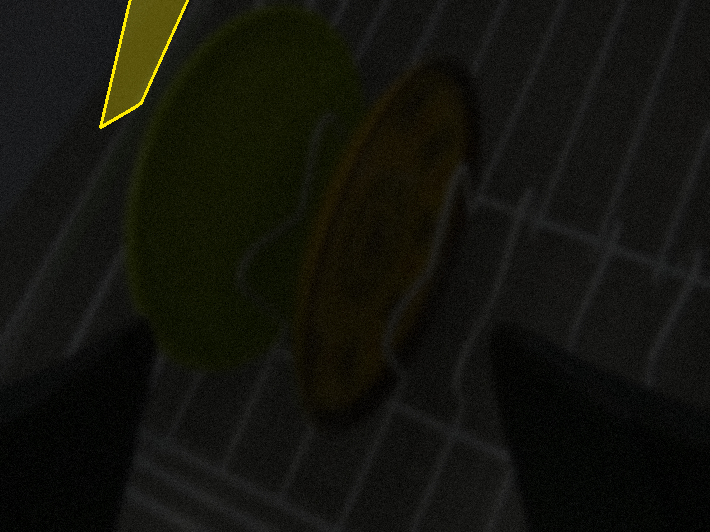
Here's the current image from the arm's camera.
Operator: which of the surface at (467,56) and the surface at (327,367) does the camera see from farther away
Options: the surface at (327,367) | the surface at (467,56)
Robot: the surface at (467,56)
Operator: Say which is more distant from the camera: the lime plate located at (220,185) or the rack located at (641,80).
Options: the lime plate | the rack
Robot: the rack
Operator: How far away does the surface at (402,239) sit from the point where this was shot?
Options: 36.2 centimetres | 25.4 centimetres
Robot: 25.4 centimetres
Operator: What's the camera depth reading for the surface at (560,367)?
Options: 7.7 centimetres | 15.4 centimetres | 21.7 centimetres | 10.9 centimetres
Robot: 10.9 centimetres
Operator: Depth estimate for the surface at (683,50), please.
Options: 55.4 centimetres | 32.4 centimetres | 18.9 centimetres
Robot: 32.4 centimetres
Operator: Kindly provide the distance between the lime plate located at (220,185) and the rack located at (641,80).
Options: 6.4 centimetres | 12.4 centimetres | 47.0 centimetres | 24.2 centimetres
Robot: 24.2 centimetres
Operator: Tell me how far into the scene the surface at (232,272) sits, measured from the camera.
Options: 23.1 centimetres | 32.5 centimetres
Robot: 23.1 centimetres
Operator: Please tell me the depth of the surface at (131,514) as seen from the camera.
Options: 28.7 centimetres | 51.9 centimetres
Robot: 28.7 centimetres
